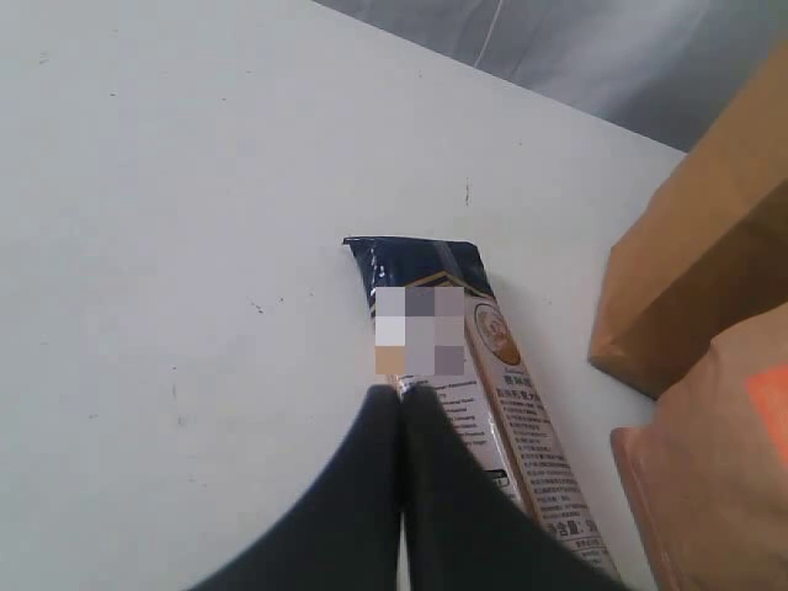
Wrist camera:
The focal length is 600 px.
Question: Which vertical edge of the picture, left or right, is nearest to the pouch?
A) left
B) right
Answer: B

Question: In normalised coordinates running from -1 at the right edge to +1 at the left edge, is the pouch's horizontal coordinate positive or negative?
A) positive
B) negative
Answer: B

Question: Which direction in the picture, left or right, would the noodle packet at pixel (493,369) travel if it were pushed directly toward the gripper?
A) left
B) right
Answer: A

